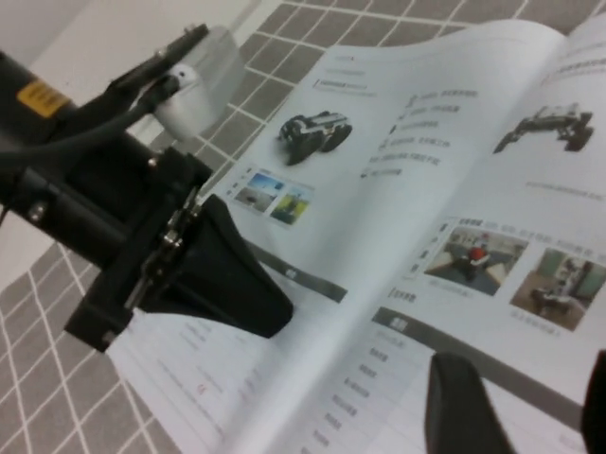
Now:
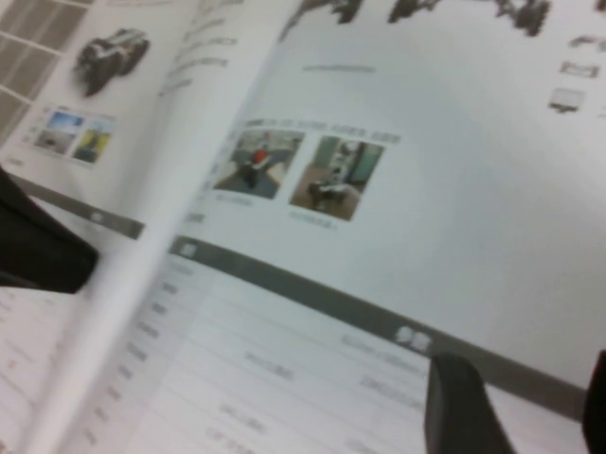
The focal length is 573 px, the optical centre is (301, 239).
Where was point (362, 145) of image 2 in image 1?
[588, 264]
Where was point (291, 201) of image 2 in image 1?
[512, 302]
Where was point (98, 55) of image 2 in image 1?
[301, 130]
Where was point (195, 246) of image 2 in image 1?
[406, 322]
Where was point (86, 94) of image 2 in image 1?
[288, 162]
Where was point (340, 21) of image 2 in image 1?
[566, 148]
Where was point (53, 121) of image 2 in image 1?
[254, 181]
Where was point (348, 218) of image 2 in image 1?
[573, 329]
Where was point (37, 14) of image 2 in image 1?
[245, 84]
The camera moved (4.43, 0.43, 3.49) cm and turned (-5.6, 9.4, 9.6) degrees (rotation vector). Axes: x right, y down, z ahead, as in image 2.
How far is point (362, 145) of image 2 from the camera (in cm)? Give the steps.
Same point in image 1: (588, 264)
Lens distortion: small
Without the rotation = (588, 264) rotated by (5.6, -9.4, -9.6) degrees = (475, 170)
Shift in x = 475 - 362 = 113 px
Pixels from centre = 475 - 301 = 174 px
Depth = (focal length * move right - pixels from centre * move ahead) / shift = (573 * 4.43 - 174 * 3.49) / 113 = (2538.39 - 607.26) / 113 = 1931.13 / 113 = 17.1 cm
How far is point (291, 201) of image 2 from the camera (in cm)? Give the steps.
Same point in image 1: (512, 302)
Lens distortion: small
Without the rotation = (512, 302) rotated by (5.6, -9.4, -9.6) degrees = (413, 218)
Shift in x = 413 - 291 = 122 px
Pixels from centre = 413 - 301 = 112 px
Depth = (focal length * move right - pixels from centre * move ahead) / shift = (573 * 4.43 - 112 * 3.49) / 122 = (2538.39 - 390.88) / 122 = 2147.51 / 122 = 17.6 cm
